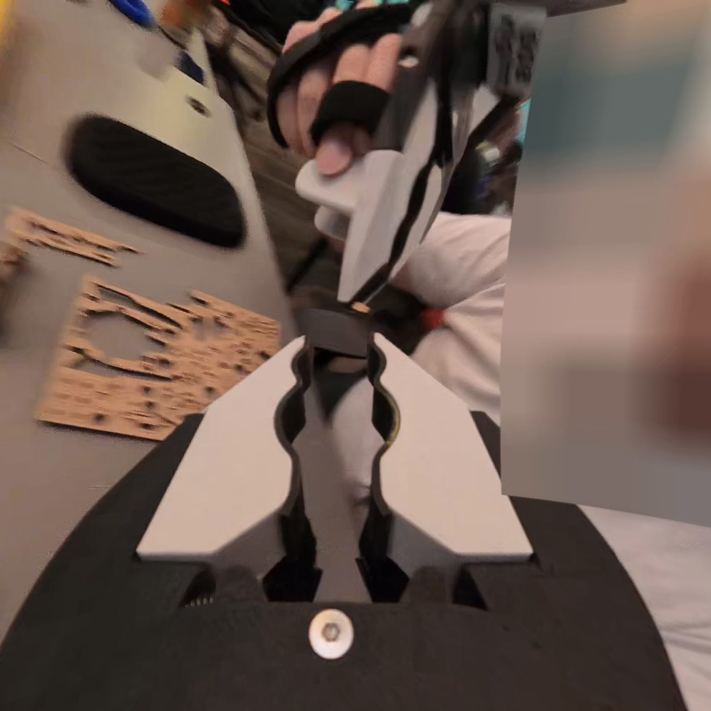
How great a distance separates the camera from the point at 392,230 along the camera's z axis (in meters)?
0.171

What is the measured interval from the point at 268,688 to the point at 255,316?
1.280 ft

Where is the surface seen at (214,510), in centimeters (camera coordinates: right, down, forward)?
(-2.7, 2.9, 6.9)

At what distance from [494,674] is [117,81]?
2.161 ft

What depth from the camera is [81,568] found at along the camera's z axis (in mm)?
59

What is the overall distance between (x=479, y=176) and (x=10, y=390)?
1788 mm

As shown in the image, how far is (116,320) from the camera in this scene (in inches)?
12.05

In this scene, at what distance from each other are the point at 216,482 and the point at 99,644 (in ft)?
0.098

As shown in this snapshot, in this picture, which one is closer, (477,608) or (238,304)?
(477,608)

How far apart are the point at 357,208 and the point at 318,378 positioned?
1.570ft

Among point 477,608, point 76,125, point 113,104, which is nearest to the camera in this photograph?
point 477,608

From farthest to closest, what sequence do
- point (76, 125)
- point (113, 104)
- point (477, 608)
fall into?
point (113, 104) > point (76, 125) > point (477, 608)

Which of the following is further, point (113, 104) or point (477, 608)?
point (113, 104)

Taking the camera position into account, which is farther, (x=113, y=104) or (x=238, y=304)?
(x=113, y=104)

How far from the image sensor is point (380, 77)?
0.184 metres

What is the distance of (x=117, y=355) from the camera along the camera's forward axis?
291 millimetres

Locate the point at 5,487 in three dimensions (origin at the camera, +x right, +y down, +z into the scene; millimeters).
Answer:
(-201, 76, 205)

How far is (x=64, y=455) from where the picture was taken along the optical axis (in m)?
0.232

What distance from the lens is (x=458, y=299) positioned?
18.63 inches

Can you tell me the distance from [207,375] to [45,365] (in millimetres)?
115

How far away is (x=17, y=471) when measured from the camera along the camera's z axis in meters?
0.212

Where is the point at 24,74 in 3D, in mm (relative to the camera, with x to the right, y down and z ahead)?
(-335, -282, 381)

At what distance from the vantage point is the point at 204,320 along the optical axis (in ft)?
1.198
